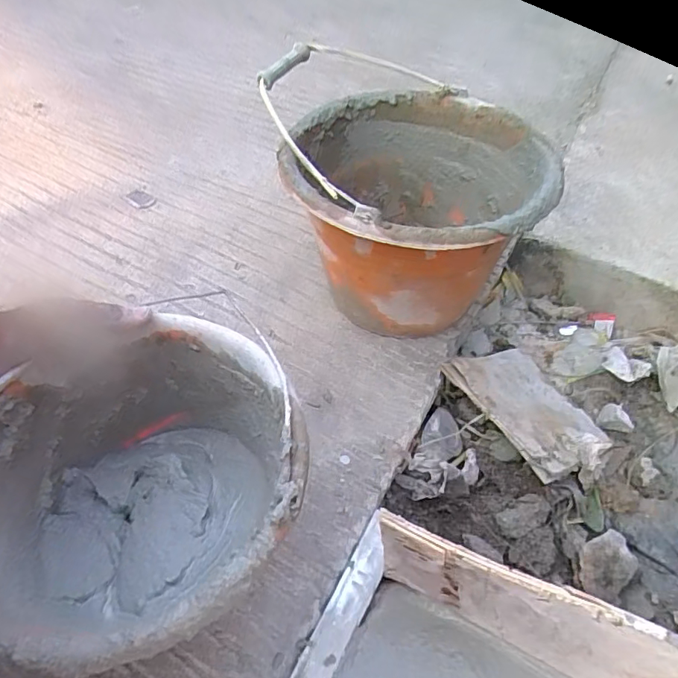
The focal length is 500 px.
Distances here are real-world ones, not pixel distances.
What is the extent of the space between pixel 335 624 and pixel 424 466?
16.5 cm

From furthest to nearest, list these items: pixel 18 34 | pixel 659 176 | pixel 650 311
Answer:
1. pixel 18 34
2. pixel 659 176
3. pixel 650 311

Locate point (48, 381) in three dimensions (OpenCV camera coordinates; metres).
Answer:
(-0.226, 0.033, 0.390)

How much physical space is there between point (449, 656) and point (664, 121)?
103.9cm

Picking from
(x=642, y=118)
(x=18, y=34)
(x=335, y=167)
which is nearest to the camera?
(x=335, y=167)

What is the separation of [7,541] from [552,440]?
0.50 meters

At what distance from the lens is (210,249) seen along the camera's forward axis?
2.338 ft

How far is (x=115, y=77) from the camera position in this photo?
1089 mm

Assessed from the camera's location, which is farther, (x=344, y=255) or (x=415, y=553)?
(x=344, y=255)

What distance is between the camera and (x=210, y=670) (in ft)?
1.29

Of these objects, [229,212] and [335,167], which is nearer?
[335,167]

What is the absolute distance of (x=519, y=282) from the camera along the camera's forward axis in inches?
30.48

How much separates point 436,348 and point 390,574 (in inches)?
10.50

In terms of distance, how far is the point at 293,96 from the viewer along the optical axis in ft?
3.44

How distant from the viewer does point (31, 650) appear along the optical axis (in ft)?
0.88

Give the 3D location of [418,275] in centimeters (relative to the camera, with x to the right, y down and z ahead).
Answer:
(7.9, -6.4, 50.5)

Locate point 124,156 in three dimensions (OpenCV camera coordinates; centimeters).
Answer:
(-36.8, -31.3, 85.9)

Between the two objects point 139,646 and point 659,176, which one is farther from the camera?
point 659,176

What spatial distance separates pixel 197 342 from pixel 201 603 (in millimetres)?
199

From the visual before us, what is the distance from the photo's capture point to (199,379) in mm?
440

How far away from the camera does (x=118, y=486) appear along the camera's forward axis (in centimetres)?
42.8

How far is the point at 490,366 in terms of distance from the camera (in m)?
0.60

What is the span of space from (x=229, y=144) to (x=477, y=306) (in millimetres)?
547
